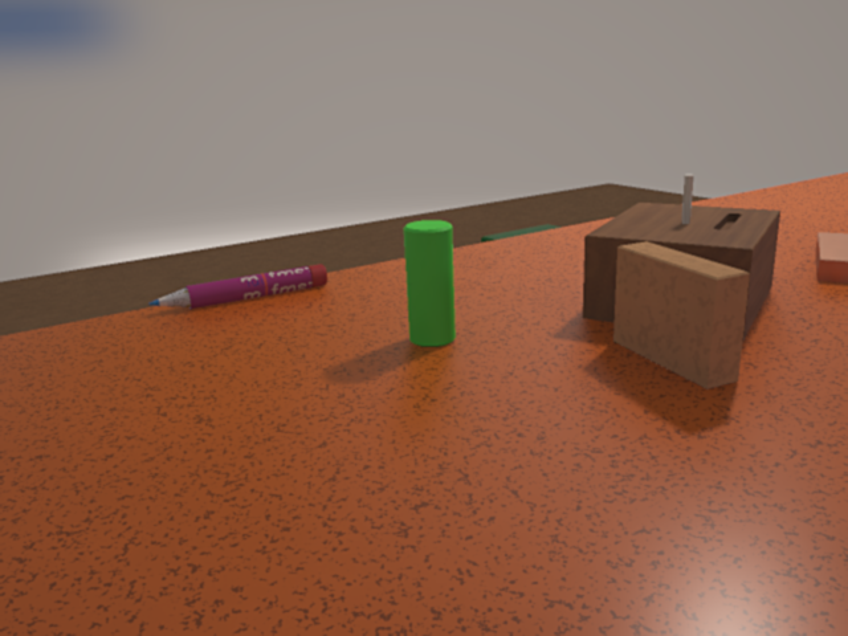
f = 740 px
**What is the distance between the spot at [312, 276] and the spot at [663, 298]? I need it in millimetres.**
233 millimetres.

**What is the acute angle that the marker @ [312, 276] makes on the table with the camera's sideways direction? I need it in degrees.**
27°.

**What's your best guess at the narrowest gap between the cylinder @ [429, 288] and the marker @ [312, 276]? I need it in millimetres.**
112 millimetres.

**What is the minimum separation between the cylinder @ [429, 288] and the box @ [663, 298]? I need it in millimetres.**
80 millimetres.

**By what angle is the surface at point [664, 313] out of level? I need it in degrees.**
90°.

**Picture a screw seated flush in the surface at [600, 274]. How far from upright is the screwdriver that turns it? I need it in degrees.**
90°.

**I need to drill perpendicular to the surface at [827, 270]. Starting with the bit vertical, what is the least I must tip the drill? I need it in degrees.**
90°.

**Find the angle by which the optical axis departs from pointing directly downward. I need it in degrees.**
71°.

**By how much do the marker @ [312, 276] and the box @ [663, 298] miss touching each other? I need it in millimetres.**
198 millimetres.

